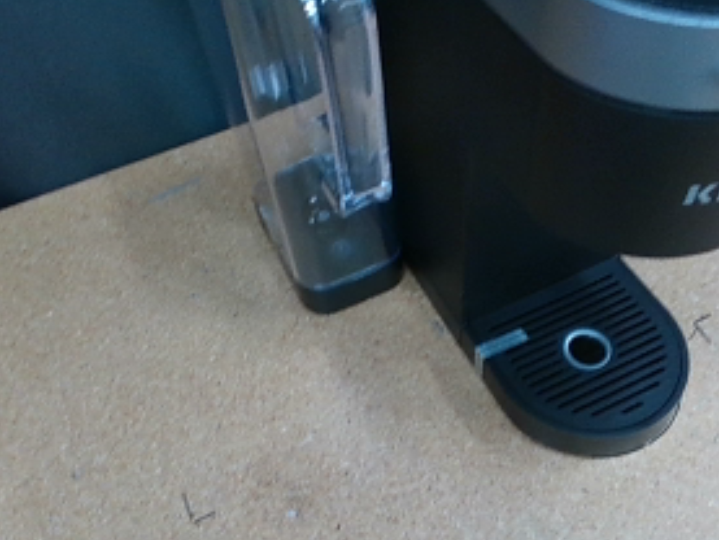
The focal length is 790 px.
Query: Could you tell me how far apart point (486, 180) and point (414, 375) really are?
Result: Approx. 0.160 m.
Query: Where along the depth axis is point (556, 325), counting from the camera?
Result: Approx. 0.488 m.
Query: Between point (486, 180) and point (403, 175), how much farther out is the latter?
Result: Approx. 0.075 m.
Query: Can you tell me which is farther away, point (50, 203) or point (577, 408)?
Result: Point (50, 203).
Query: is point (572, 478) further away than 0.9 m from cam
True or false?
Result: False.
